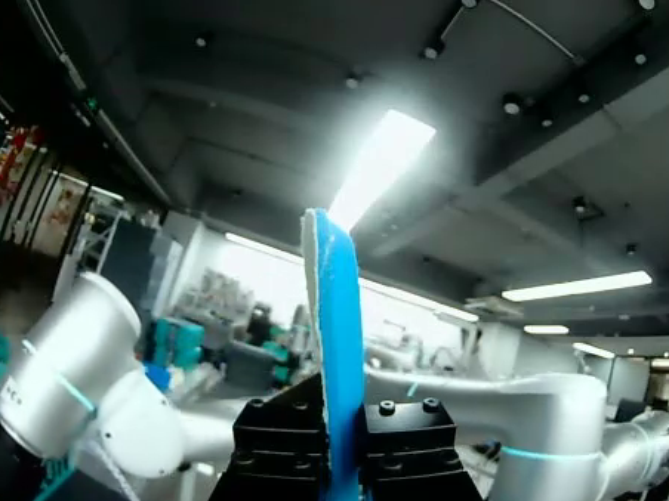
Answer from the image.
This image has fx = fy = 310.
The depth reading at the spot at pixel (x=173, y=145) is 4.2 m.
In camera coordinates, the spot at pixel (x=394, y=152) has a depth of 2.0 m.
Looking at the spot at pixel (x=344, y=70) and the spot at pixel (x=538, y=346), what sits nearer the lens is the spot at pixel (x=344, y=70).
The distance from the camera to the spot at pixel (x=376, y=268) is 5.1 m.
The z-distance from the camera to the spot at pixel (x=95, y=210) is 3.7 m.
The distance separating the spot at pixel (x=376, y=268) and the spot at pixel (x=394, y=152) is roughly 3.3 m.
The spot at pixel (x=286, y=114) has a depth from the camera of 2.9 m.
